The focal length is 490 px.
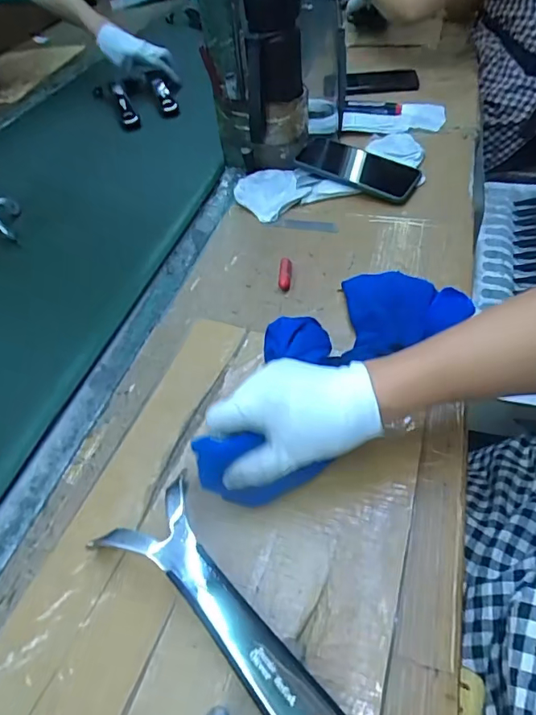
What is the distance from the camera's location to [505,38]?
91.1cm

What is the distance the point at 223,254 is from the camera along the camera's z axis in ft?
1.963

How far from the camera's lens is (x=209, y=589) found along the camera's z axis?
304 millimetres

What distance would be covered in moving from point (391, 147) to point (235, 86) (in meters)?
0.243

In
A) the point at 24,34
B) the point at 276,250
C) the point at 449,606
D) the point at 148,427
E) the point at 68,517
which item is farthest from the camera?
the point at 24,34

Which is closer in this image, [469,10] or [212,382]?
[212,382]

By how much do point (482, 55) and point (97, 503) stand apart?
41.38 inches

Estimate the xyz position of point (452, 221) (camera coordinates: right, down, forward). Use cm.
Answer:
(23.2, -17.1, 61.4)

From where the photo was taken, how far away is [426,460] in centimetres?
38.9

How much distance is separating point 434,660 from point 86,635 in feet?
0.735

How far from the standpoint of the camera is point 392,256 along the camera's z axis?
565 millimetres

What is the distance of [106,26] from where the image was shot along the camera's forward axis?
942mm

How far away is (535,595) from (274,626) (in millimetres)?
157

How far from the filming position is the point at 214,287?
562mm

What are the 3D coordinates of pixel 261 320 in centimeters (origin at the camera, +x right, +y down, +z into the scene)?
(-0.6, -3.9, 51.0)

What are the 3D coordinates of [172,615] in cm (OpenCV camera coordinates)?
(-6.3, 17.1, 32.4)

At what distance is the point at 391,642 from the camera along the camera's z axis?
30.7 centimetres

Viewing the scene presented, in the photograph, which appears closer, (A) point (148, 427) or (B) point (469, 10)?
(A) point (148, 427)

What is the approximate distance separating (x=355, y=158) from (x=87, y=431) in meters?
0.520

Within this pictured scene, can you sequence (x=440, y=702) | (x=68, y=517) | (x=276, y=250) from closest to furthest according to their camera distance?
(x=440, y=702) → (x=68, y=517) → (x=276, y=250)

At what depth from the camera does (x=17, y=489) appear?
396mm

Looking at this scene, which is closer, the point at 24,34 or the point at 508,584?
the point at 508,584

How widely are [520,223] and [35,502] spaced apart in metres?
0.889
